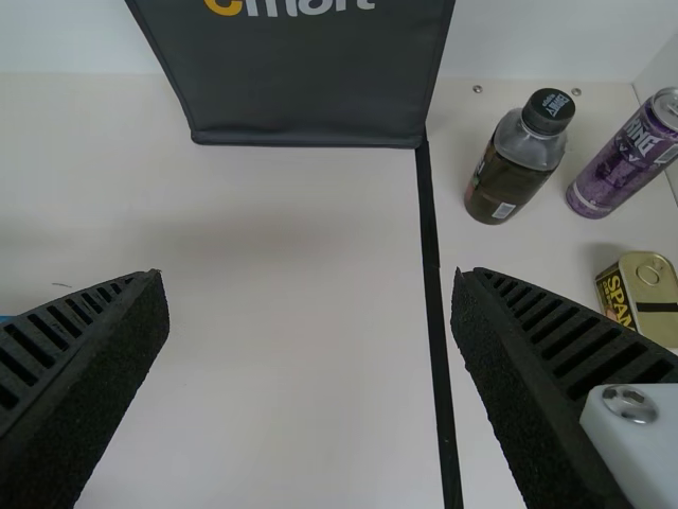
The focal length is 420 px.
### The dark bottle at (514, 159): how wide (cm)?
6.5 centimeters.

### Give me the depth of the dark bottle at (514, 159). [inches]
15.4 inches.

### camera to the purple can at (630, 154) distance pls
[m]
0.407 meters.

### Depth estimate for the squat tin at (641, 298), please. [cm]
41.2 centimeters.

